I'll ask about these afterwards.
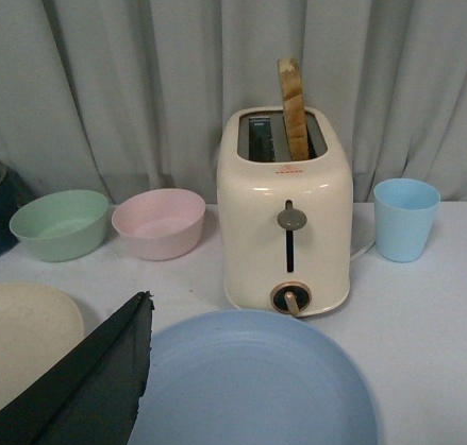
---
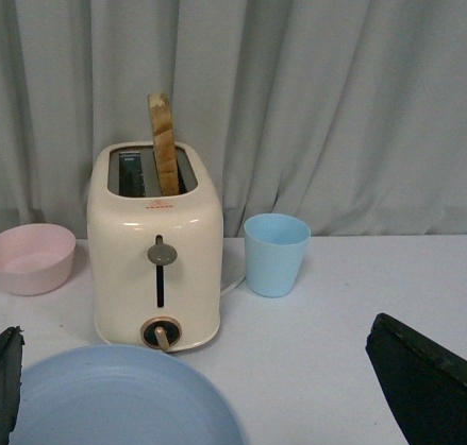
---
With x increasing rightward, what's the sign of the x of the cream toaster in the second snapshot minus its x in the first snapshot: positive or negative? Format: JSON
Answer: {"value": "negative"}
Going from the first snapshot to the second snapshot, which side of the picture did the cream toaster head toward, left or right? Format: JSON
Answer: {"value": "left"}
